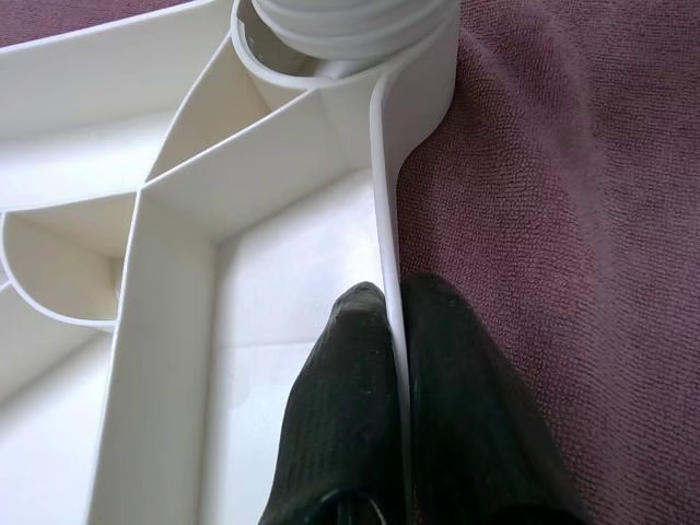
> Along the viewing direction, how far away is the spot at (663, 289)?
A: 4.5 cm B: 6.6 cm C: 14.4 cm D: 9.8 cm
D
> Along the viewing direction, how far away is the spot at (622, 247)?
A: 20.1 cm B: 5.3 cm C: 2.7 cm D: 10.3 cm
D
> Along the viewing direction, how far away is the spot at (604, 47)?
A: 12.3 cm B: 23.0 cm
A
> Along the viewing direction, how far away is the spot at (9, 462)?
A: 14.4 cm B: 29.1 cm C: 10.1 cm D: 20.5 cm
A
